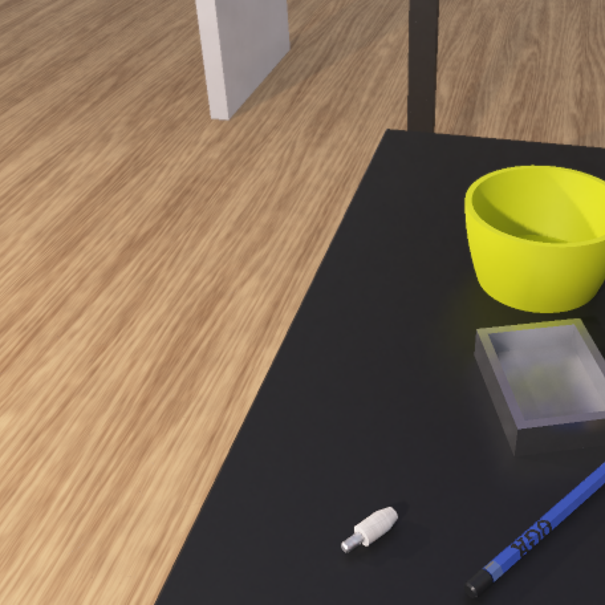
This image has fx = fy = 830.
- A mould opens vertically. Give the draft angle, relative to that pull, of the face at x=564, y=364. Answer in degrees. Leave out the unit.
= 90
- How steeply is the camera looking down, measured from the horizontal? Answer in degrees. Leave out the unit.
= 36
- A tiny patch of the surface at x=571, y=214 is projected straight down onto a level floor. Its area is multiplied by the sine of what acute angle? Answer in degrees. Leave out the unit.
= 12
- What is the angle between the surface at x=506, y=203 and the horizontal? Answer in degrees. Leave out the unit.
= 80
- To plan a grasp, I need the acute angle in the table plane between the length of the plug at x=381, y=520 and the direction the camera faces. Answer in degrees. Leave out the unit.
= 55
